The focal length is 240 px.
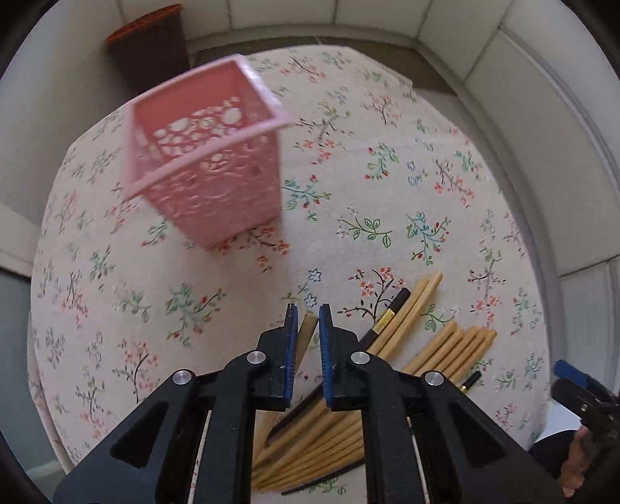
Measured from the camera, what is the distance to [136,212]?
0.532 feet

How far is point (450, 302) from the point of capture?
16.3 cm

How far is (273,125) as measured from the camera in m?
0.081

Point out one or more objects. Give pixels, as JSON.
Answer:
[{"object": "pink holder", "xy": [217, 167]}]

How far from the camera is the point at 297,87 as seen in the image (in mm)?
204

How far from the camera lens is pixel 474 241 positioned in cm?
18.0

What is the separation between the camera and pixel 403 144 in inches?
8.02

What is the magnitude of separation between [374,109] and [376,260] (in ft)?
0.541

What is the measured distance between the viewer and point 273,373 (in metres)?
0.073

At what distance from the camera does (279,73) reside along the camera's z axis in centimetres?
20.5

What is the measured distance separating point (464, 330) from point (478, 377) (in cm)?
4.7

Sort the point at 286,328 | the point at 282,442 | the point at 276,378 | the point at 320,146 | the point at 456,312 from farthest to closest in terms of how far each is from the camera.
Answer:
the point at 320,146
the point at 456,312
the point at 282,442
the point at 286,328
the point at 276,378

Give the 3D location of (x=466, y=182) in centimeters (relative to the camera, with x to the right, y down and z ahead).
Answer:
(16.0, -7.3, 19.9)

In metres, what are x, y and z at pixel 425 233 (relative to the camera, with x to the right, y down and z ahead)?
(0.093, -0.017, 0.177)

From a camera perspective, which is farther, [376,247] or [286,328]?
[376,247]

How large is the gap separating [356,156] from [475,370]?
8.38 inches

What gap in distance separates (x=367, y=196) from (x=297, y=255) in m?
0.073

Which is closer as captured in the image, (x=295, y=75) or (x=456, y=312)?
(x=456, y=312)
